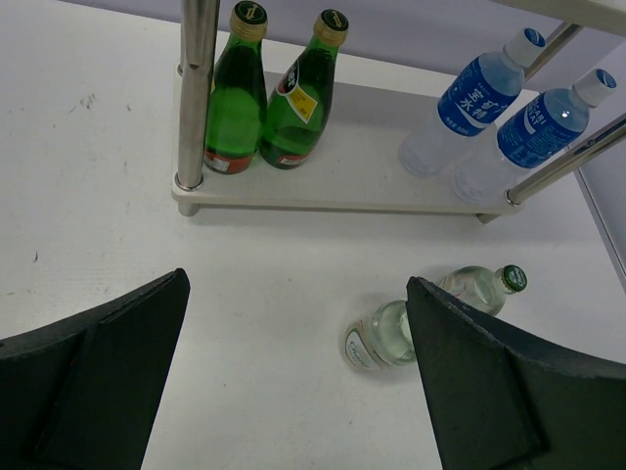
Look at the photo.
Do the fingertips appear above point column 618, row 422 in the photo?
yes

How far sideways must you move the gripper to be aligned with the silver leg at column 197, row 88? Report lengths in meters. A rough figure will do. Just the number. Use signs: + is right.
-0.08

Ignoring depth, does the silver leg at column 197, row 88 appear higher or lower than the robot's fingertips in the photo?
higher

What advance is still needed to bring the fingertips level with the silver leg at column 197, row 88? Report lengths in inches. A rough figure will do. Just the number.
8

